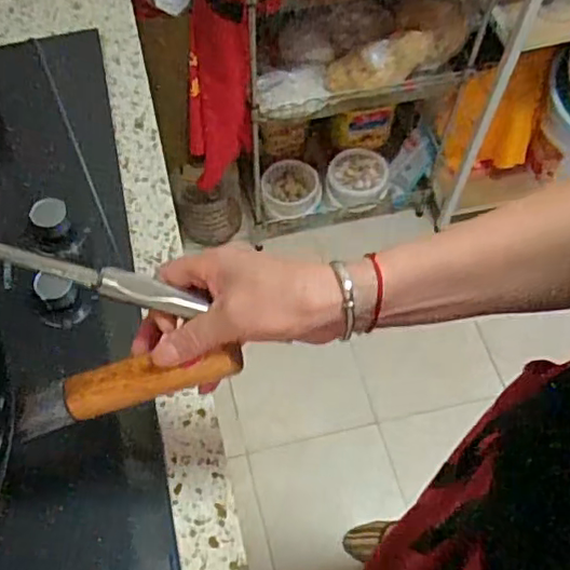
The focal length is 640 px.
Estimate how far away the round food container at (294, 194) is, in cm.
157.4
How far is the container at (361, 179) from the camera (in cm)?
159.8
